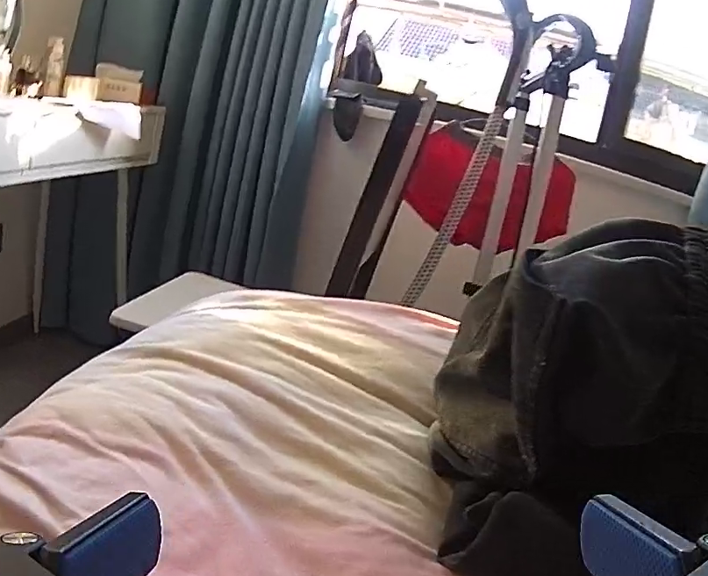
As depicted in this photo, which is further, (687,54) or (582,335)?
(687,54)

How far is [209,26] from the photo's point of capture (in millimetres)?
1753

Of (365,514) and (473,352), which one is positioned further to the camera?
(473,352)

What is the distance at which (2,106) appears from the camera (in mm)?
1108

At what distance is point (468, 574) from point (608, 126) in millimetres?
1715

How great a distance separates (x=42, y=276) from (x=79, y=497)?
1.807 meters

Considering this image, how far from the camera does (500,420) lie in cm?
42.1

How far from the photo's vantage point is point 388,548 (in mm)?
351

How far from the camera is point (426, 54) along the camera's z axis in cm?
192.4

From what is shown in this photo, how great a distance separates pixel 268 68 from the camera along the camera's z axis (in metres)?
1.737

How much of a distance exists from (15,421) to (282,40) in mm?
1518

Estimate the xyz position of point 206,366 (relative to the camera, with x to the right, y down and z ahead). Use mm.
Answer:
(-116, 61, 503)

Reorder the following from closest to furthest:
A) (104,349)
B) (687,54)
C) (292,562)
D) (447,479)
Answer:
1. (292,562)
2. (447,479)
3. (687,54)
4. (104,349)

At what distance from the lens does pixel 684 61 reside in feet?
5.562

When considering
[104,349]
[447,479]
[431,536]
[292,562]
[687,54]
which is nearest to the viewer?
[292,562]

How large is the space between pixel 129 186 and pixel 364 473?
1.609m

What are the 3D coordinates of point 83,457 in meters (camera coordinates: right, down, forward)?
(-0.164, 0.099, 0.360)

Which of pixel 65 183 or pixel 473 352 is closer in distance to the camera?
pixel 473 352

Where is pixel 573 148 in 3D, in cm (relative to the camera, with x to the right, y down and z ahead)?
(63.4, -41.3, 180.1)

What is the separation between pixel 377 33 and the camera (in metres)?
1.949

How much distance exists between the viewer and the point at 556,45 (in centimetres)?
109.0

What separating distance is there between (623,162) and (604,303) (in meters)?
1.620

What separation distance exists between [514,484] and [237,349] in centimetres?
25.3
